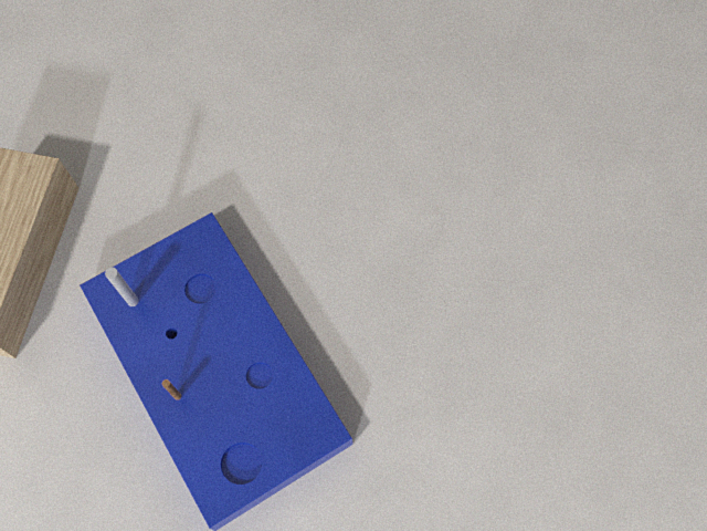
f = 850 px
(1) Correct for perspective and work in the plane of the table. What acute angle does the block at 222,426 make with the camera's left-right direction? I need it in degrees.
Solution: ~58°
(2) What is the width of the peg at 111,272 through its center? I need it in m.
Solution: ~0.007 m
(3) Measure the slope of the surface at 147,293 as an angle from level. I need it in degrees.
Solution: ~0°
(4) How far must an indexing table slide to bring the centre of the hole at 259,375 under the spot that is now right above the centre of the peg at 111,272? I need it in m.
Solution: ~0.101 m
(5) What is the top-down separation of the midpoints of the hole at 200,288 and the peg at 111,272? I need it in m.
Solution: ~0.046 m
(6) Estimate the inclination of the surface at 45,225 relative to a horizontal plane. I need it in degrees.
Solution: ~90°
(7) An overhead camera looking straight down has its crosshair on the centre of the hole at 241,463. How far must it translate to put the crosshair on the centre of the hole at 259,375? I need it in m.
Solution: ~0.057 m
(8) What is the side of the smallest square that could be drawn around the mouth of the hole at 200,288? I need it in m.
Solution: ~0.021 m
